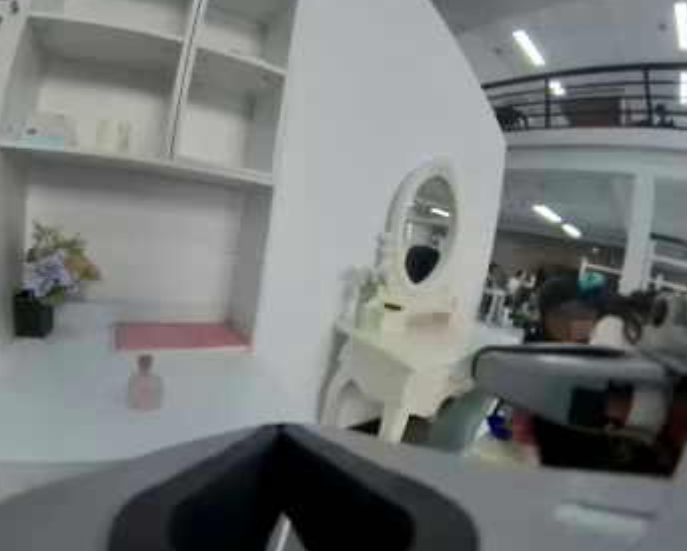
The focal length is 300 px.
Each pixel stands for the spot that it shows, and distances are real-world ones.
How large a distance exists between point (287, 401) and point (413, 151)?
1295 mm

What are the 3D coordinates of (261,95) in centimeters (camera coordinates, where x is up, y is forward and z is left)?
(58.3, 86.0, 23.8)

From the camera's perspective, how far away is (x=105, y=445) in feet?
1.23

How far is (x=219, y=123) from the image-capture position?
868 millimetres

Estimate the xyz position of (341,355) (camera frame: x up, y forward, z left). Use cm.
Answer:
(-36.3, 136.5, 0.2)

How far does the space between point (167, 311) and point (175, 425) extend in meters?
0.52

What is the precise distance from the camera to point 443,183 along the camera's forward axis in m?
1.66

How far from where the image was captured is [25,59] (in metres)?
0.37

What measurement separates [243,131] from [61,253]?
691mm

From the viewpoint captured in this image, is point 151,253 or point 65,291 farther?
point 151,253

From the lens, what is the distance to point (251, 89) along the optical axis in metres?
0.84

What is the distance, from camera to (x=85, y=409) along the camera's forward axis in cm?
42.5

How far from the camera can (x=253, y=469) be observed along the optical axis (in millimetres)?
82

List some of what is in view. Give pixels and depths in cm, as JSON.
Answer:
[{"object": "pink mat", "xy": [183, 339], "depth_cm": 81.5}, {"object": "flower pot", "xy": [37, 309], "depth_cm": 55.2}]

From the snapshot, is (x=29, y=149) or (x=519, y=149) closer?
(x=29, y=149)

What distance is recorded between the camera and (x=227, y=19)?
773mm

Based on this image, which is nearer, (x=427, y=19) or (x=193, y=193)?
(x=193, y=193)

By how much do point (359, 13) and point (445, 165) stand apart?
0.83 m
